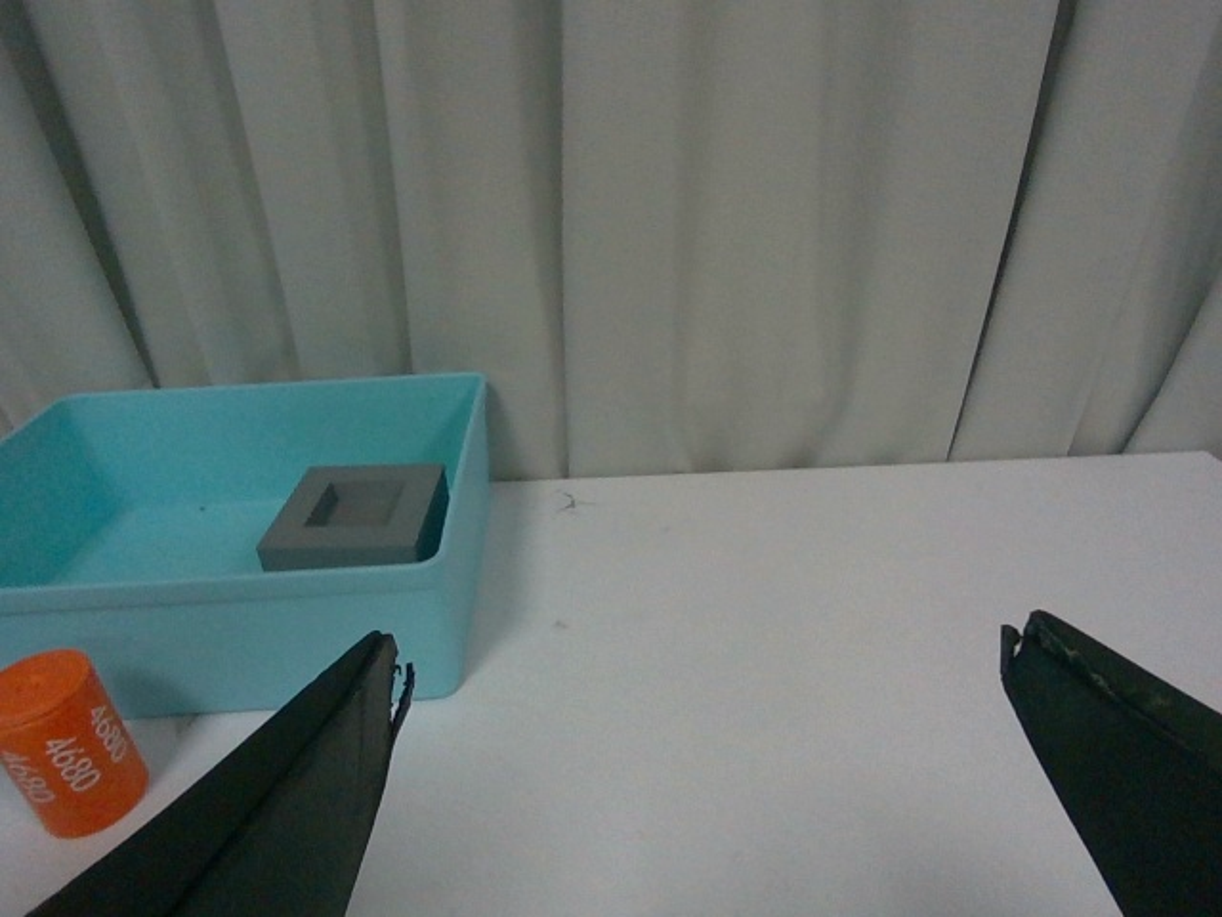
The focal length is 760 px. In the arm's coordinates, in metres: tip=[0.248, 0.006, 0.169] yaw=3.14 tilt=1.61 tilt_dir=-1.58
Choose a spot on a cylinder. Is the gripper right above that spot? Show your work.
Cylinder: pixel (69, 755)
Going straight down, the gripper lands: below the picture
Offset right in the picture ≈ -0.260 m
Offset up in the picture ≈ 0.163 m
Picture right, in the arm's axes = (cos(yaw), sin(yaw)) = (cos(3.14), sin(3.14)) = (-1.000, 0.002)
Picture up, in the arm's axes = (-sin(yaw), cos(yaw)) = (-0.002, -1.000)
Move = offset right × picture right + offset up × picture up = -0.260 × (-1.000, 0.002) + 0.163 × (-0.002, -1.000) = (0.260, -0.164) m
Target = tip + move = (0.248, 0.006) + (0.260, -0.164) = (0.508, -0.158) m
Distance to move = √(0.260² + (-0.164)²) = 0.307 m
Lined up (within 0.02 m)? 0.307 ≥ 0.02, so no
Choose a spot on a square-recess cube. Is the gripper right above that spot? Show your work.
Square-recess cube: pixel (350, 514)
Going straight down, the gripper lands: below the picture
Offset right in the picture ≈ -0.174 m
Offset up in the picture ≈ 0.319 m
Picture right, in the arm's axes = (cos(yaw), sin(yaw)) = (cos(3.14), sin(3.14)) = (-1.000, 0.002)
Picture up, in the arm's axes = (-sin(yaw), cos(yaw)) = (-0.002, -1.000)
Move = offset right × picture right + offset up × picture up = -0.174 × (-1.000, 0.002) + 0.319 × (-0.002, -1.000) = (0.173, -0.319) m
Target = tip + move = (0.248, 0.006) + (0.173, -0.319) = (0.421, -0.313) m
Distance to move = √(0.173² + (-0.319)²) = 0.363 m
Lined up (within 0.02 m)? 0.363 ≥ 0.02, so no
